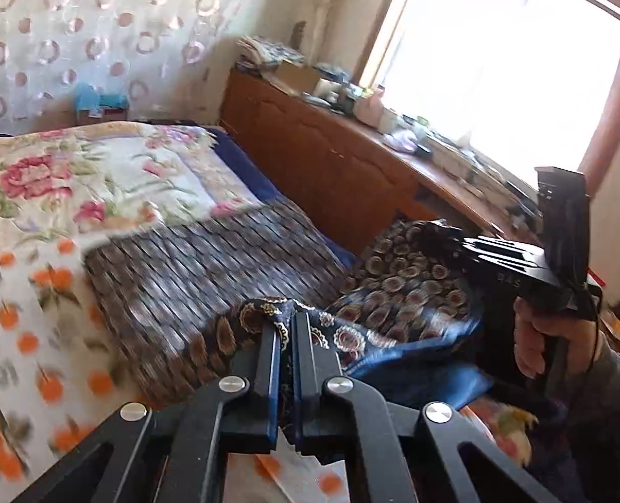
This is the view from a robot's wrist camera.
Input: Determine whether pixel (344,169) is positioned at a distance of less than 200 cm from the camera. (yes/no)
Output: Yes
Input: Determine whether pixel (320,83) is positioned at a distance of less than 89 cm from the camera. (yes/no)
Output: No
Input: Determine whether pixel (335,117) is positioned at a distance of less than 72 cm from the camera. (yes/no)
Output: No
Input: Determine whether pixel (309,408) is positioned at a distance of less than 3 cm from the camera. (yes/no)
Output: No
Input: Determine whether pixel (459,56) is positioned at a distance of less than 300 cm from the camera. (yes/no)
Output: Yes
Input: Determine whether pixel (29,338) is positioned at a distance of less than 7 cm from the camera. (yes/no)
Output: No
